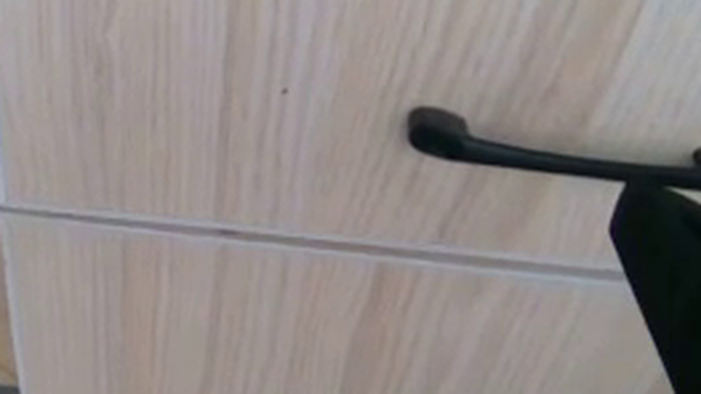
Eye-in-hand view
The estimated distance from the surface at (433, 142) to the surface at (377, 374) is 14.4 cm.
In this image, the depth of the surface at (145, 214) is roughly 34.5 cm.
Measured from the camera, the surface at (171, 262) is 36.3 cm away.
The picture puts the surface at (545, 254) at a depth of 36.6 cm.
